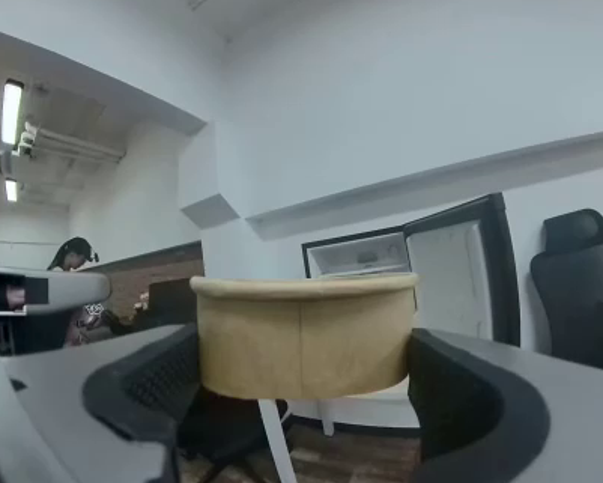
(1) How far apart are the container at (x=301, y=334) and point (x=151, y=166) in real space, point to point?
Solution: Around 98.9 inches.
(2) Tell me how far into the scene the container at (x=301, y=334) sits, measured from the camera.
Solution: 2.7 inches.
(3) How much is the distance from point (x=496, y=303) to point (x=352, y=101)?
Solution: My estimate is 43.7 inches.
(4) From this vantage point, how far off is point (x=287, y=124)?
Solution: Its depth is about 47.8 inches.
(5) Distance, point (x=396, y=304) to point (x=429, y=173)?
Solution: It's about 44.4 inches.
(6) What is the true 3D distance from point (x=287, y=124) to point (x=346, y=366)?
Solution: They're about 53.4 inches apart.
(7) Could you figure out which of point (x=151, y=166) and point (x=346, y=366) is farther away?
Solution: It's point (x=151, y=166).
